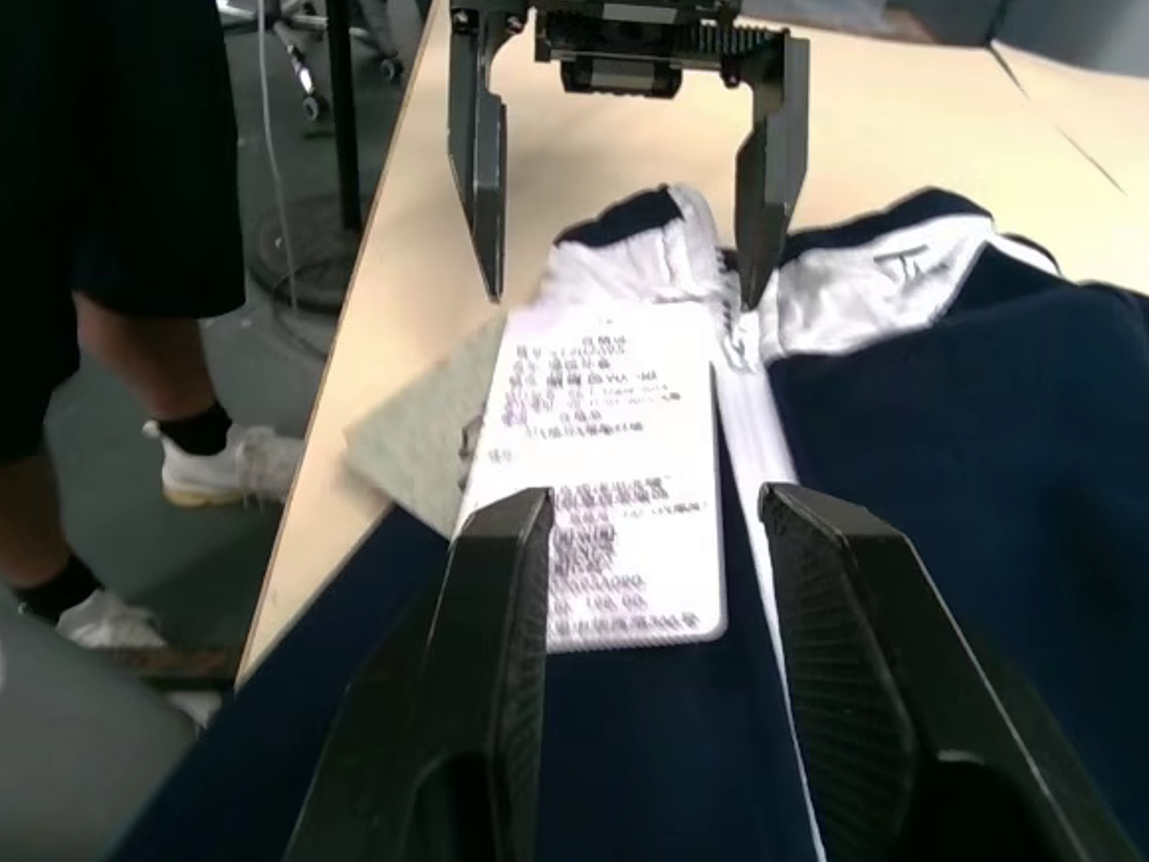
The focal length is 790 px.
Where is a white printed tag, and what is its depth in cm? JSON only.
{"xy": [601, 405], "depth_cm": 20.3}
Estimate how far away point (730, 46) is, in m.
0.213
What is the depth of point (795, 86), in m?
0.209
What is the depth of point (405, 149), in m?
0.339
